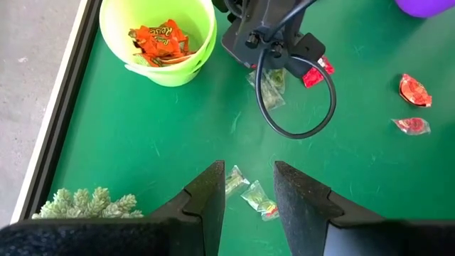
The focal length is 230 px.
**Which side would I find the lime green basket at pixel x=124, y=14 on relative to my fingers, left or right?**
left

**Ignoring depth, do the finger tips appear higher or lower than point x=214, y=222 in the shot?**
higher

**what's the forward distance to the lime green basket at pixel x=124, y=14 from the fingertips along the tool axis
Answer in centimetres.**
26.9 cm

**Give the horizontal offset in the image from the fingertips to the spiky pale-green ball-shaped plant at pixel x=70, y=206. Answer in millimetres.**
200 mm to the left

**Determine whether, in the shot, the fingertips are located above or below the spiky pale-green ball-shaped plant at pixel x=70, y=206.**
above

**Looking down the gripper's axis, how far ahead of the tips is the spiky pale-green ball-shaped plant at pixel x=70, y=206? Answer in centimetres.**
12.6 cm

